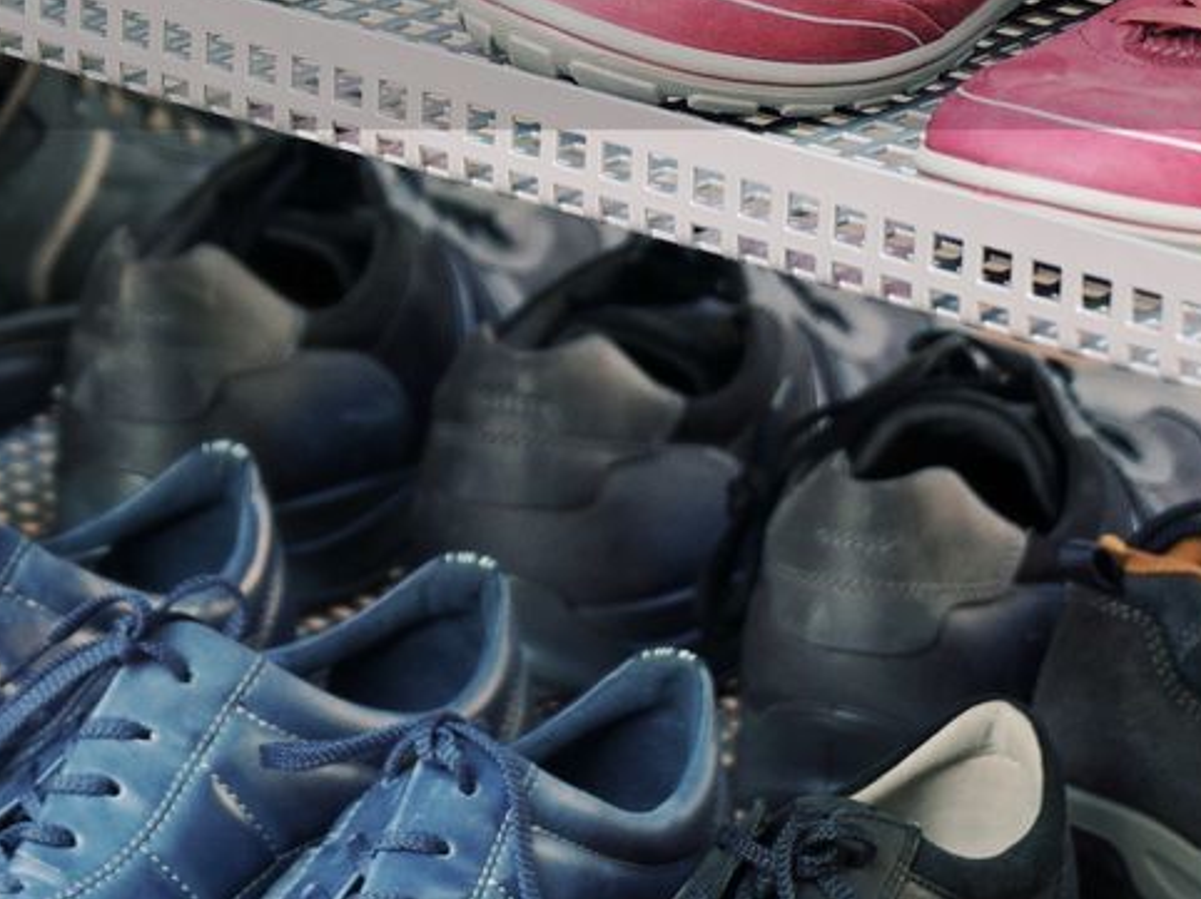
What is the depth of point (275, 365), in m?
1.894
